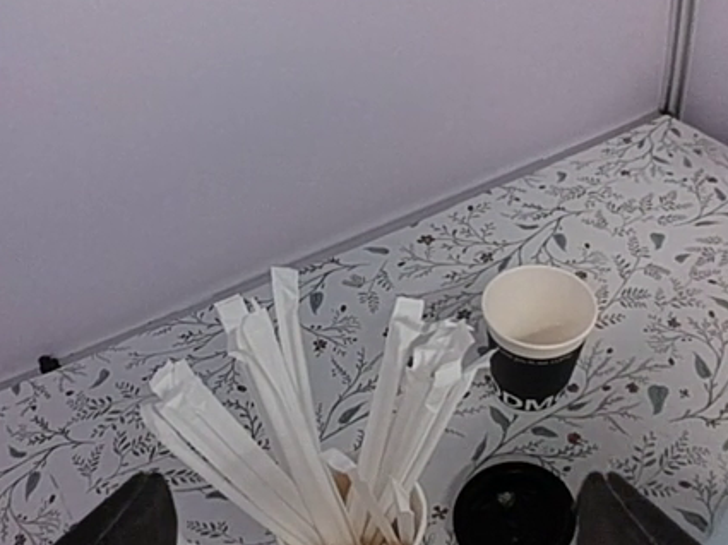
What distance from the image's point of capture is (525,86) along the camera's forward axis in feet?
2.304

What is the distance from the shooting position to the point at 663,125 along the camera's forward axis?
2.644 ft

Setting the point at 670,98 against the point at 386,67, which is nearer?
the point at 386,67

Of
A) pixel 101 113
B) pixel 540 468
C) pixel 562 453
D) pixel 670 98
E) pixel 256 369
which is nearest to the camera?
pixel 256 369

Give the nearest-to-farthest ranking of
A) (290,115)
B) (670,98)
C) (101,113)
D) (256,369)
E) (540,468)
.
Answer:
(256,369)
(540,468)
(101,113)
(290,115)
(670,98)

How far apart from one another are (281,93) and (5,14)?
27.7 centimetres

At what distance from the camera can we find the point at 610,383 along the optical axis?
0.489 meters

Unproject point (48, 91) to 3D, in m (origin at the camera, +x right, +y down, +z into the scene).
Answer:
(-0.279, -0.153, 0.446)

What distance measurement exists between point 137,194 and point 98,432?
236 millimetres

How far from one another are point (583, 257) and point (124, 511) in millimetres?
605

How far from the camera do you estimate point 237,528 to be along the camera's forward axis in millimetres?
430

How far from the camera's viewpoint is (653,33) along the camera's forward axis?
30.18 inches

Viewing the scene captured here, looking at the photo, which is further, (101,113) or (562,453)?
(101,113)

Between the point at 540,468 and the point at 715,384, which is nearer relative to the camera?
the point at 540,468

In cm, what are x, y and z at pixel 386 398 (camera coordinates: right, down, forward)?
(1.1, 6.2, 28.5)

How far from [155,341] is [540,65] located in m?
0.571

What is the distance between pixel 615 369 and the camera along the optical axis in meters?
0.499

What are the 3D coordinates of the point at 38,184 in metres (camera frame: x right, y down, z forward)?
(-0.307, -0.077, 0.488)

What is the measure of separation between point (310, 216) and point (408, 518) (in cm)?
40.8

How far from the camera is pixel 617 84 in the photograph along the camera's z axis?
0.785 m

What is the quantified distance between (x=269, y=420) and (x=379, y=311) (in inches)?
11.68

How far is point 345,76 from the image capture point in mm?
579

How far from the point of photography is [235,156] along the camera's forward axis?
1.878 ft
